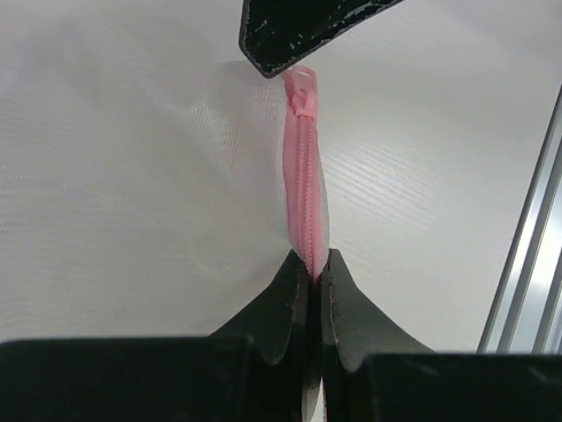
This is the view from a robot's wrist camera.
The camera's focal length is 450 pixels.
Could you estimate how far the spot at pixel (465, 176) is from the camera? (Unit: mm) Roughly 338 mm.
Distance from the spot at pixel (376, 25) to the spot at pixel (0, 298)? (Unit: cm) Roughly 31.1 cm.
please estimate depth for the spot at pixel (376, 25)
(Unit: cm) Roughly 33.5 cm.
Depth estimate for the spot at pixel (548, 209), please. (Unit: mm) Roughly 350 mm.
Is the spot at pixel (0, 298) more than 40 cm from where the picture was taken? No.
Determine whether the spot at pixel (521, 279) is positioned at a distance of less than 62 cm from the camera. Yes.
